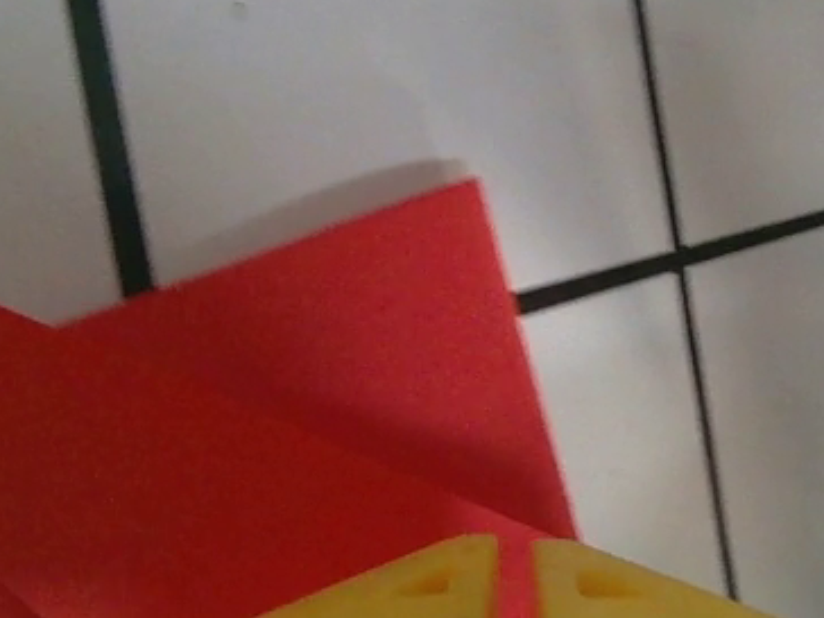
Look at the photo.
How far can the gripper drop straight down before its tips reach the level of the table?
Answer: approx. 0.027 m
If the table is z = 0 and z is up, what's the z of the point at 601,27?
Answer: approx. 0.000 m
